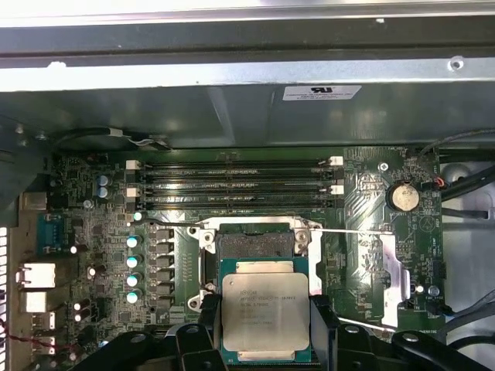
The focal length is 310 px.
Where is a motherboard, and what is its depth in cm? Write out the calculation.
Pixel: (148, 231)
Edge pixels: (33, 262), (441, 249)
Size in pixels = sqrt((441 - 33)^2 + (262 - 249)^2) = 408 px
Actual size ≈ 29.7 cm
Distance from the camera = focal length * actual size / size in pixels = 310 * 29.7 / 408 = 22.6 cm
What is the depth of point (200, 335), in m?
0.107
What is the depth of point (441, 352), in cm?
9.6
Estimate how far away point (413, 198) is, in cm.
22.7
